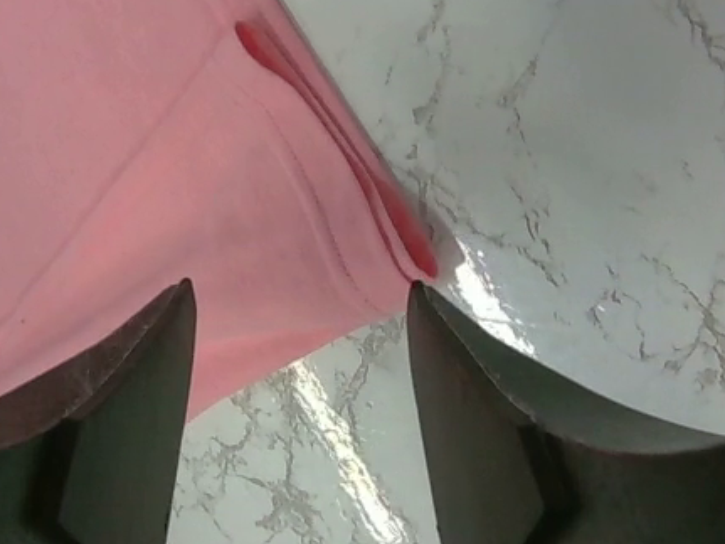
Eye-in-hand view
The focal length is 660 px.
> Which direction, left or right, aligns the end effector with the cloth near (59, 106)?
left
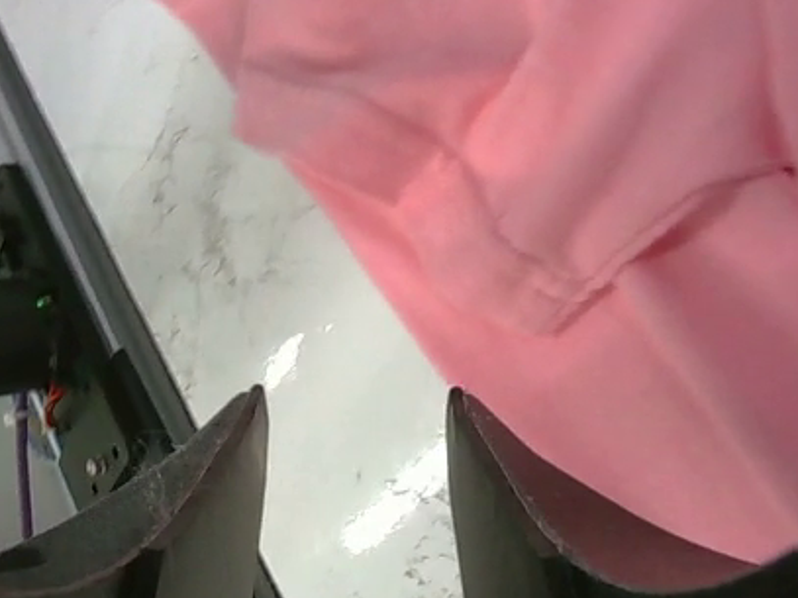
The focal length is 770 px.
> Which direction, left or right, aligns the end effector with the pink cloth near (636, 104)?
right
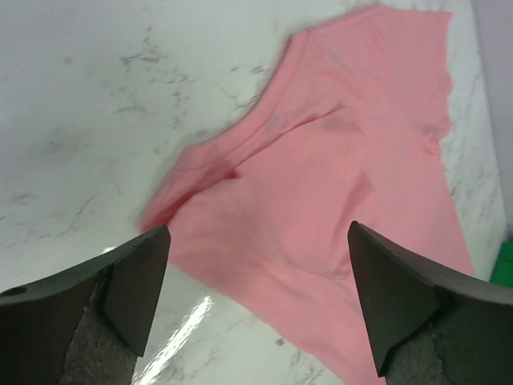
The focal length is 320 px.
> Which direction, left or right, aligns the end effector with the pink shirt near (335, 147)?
right
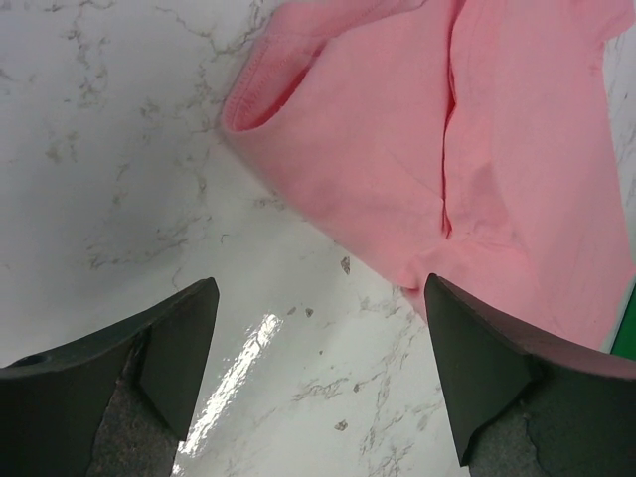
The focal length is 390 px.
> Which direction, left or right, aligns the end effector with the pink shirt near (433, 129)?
right
